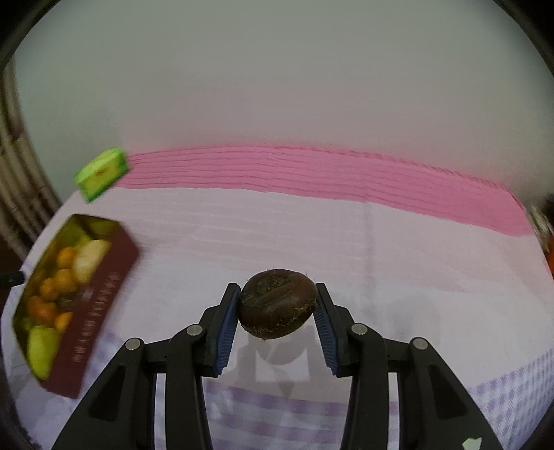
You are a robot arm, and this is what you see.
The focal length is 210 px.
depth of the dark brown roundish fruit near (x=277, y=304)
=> About 9.5 centimetres from the camera.
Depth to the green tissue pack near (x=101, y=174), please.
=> Its depth is about 34.4 centimetres.
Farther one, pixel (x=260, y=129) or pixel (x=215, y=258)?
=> Pixel (x=260, y=129), by depth.
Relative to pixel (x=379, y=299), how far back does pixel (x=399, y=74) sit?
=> Around 5.4 centimetres deeper.
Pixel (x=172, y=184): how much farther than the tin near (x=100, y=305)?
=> My estimate is 16.9 centimetres.
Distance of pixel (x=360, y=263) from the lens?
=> The depth is 21.8 centimetres.
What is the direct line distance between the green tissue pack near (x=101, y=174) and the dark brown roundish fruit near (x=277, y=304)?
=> approx 48.6 centimetres
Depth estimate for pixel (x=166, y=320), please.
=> Depth: 18.2 centimetres.
